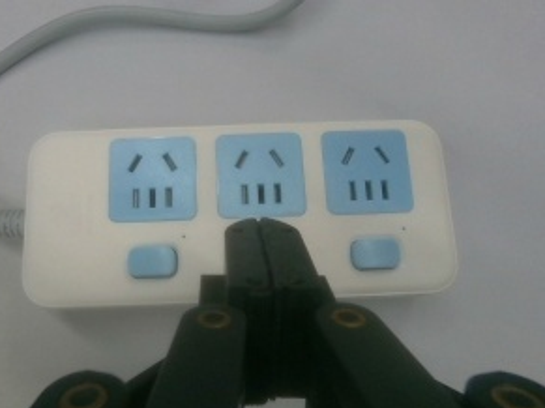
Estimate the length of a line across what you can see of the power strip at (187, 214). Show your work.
Physical span ≈ 16.3 cm
Edge pixels: (27, 220), (448, 206)
Span in pixels = √((448 − 27)² + (220 − 206)²) = 421 px
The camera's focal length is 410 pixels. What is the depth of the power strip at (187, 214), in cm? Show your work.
Depth = focal length × physical span / span in pixels = 410 × 16.3 / 421 = 15.9 cm
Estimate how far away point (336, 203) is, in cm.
15.7
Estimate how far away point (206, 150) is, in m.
0.16
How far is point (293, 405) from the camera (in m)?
0.17
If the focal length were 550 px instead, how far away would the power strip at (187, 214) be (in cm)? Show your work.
Depth = focal length × physical span / span in pixels = 550 × 16.3 / 421 = 21.3 cm
